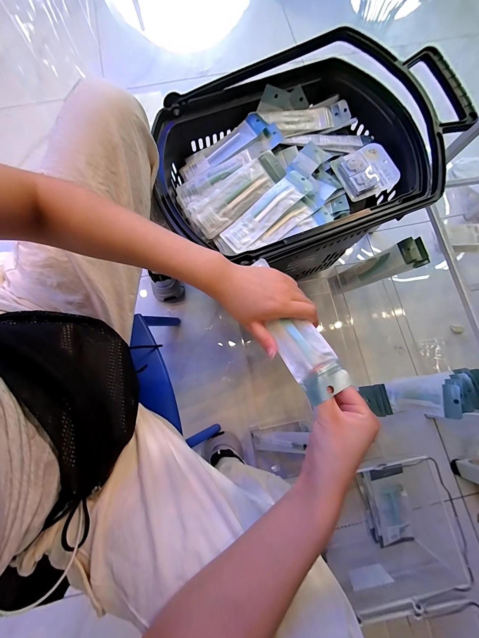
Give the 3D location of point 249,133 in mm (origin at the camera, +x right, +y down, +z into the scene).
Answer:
(20, -367, 517)

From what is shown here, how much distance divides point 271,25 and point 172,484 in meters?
2.051

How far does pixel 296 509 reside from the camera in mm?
236

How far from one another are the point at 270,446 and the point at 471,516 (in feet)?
1.778

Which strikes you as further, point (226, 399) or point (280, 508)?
point (226, 399)

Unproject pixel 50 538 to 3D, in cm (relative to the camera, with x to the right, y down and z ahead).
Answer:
(-21.7, 25.2, 30.1)

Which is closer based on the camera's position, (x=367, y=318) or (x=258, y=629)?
(x=258, y=629)

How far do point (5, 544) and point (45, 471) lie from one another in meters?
0.057

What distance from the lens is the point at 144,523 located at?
29.0cm

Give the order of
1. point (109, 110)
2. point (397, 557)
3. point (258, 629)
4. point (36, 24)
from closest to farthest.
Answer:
point (258, 629)
point (109, 110)
point (397, 557)
point (36, 24)

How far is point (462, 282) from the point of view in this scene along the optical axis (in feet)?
1.919

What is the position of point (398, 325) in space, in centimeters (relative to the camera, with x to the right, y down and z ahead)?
(46.7, 2.0, 76.9)

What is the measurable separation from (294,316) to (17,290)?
1.240ft

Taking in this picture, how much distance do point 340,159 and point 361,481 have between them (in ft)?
2.446

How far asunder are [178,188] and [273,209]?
0.206 m

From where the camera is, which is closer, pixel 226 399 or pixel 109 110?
pixel 109 110

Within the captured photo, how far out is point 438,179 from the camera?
43.3 centimetres

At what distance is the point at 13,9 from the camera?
1.289m

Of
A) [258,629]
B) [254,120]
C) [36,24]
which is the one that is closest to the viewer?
[258,629]

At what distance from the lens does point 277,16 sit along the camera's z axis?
1.354 meters

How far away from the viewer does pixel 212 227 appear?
1.614ft

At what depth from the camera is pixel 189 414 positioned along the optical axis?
71.9 cm

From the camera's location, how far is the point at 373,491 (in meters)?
0.619
